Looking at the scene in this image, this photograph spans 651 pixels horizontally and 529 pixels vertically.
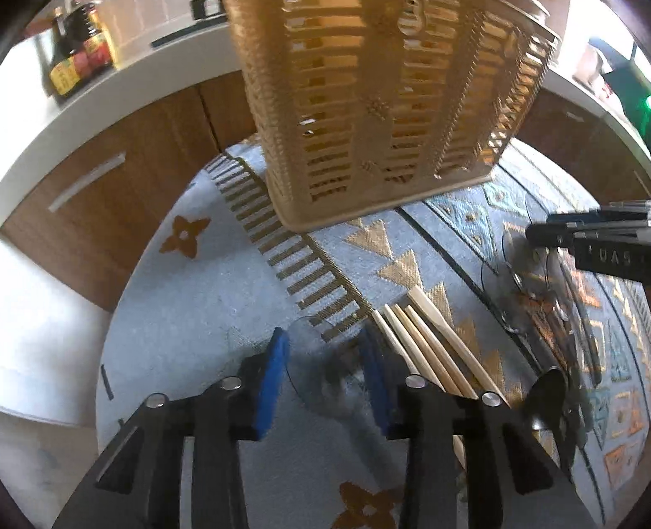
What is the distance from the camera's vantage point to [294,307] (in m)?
0.14

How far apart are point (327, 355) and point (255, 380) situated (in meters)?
0.05

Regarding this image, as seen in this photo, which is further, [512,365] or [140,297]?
[140,297]

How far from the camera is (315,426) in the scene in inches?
4.31

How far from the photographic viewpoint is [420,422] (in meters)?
0.06

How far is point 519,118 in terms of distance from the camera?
0.12 meters

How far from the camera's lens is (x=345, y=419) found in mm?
111

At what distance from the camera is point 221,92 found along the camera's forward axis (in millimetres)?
201

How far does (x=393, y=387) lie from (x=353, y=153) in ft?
0.35

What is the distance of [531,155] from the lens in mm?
209

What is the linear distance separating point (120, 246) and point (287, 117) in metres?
0.37

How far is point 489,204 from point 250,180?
18.8cm

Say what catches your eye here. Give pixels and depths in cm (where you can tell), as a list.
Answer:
- dark spoon-like utensil (546, 396)
- tan woven-look plastic utensil basket (383, 108): 9.9 cm
- clear plastic spoon (308, 350)

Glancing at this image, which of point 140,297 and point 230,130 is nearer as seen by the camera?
point 140,297

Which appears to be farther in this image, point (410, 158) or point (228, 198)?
point (228, 198)

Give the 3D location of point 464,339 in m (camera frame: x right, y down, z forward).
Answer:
(0.079, 0.042, 0.126)

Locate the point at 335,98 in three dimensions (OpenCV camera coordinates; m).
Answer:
(0.004, -0.067, 0.089)

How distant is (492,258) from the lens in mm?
149
